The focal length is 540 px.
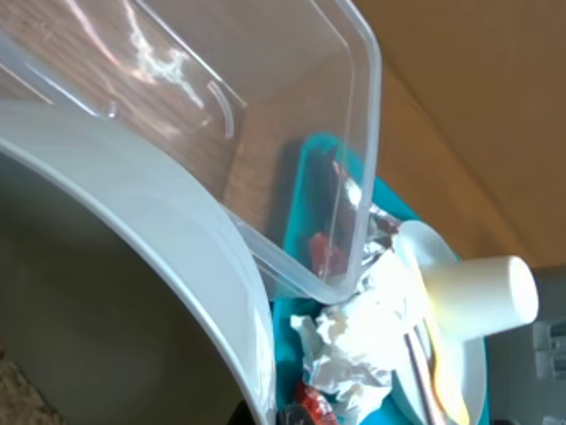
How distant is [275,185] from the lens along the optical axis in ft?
1.176

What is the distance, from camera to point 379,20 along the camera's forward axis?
1.820ft

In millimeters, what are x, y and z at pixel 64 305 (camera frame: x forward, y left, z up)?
(127, 53, -23)

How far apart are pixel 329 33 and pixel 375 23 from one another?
0.859 ft

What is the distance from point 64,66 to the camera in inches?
10.69

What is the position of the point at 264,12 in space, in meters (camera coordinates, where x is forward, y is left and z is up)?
(0.316, 0.011, 0.116)

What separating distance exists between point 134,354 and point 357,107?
210mm

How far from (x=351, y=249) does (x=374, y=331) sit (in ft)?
0.363

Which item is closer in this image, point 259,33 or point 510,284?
point 259,33

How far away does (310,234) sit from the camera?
0.269 metres

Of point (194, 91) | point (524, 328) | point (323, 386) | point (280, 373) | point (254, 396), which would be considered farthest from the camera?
point (524, 328)

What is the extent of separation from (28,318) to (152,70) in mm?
219

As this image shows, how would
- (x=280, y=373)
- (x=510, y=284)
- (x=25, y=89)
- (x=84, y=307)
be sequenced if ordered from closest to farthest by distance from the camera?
(x=84, y=307)
(x=25, y=89)
(x=280, y=373)
(x=510, y=284)

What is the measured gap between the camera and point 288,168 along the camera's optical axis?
1.081 feet

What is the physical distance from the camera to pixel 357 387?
32.0cm

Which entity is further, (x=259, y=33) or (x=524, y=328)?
(x=524, y=328)

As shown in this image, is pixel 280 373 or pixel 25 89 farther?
pixel 280 373

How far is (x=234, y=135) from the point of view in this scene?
0.357 m

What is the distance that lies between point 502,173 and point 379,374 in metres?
0.485

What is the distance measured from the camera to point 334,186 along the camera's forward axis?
278 mm

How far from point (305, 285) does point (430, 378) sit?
0.273 m

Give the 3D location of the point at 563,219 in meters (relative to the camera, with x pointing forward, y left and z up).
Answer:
(0.759, -0.395, -0.011)

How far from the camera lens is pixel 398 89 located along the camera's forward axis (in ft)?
1.956
